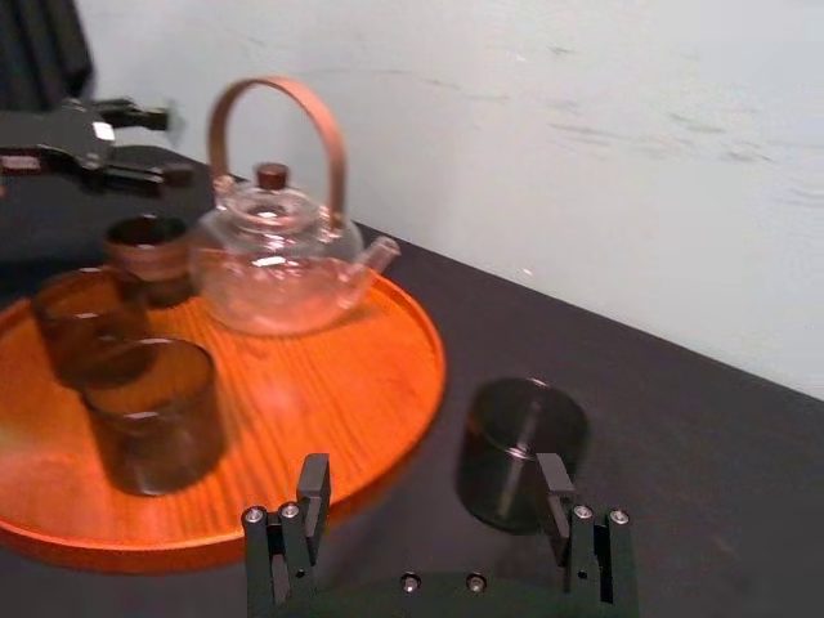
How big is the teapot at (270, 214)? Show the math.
True size ≈ 18.9 cm
Edge pixels: (216, 106), (327, 326)
Size in the image = √((327 - 216)² + (326 - 106)²) = 246 px
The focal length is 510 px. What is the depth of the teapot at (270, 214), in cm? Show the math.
Depth = focal length · true size / size in the image = 510 · 18.9 / 246 = 39.2 cm
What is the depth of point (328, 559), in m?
0.254
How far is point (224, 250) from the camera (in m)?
0.388
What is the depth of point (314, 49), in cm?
59.6
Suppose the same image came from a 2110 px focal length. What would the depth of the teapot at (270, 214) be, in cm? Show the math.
Depth = focal length · true size / size in the image = 2110 · 18.9 / 246 = 162.1 cm
